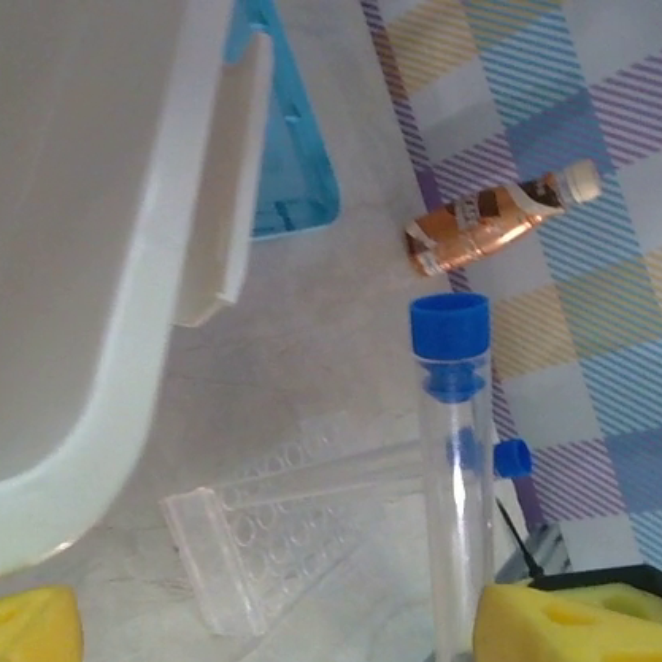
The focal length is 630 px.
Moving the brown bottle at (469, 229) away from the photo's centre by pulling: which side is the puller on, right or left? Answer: Right.
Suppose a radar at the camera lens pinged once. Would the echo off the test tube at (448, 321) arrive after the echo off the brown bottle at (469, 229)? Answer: No.
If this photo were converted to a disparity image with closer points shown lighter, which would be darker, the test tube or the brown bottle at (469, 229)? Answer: The brown bottle.
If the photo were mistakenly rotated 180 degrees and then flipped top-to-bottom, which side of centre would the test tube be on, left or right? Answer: Left.
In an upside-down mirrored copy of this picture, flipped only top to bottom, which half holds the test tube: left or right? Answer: Right.
